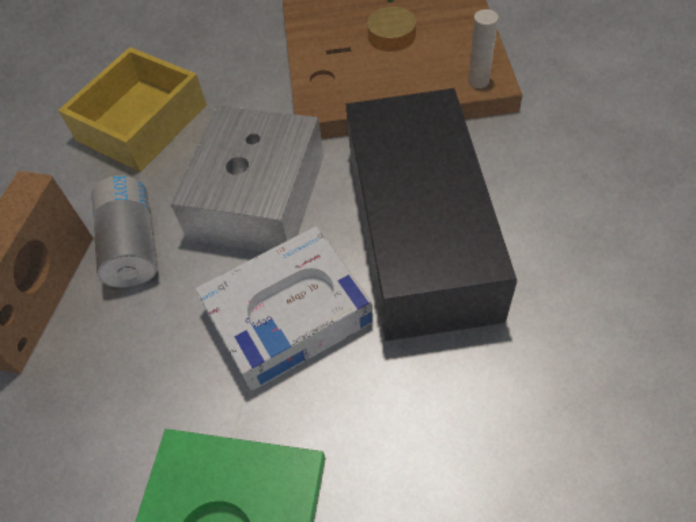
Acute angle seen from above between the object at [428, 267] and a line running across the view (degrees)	82 degrees
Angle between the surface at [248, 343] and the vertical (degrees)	90 degrees
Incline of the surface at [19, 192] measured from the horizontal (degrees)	0 degrees
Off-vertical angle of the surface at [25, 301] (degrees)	0 degrees
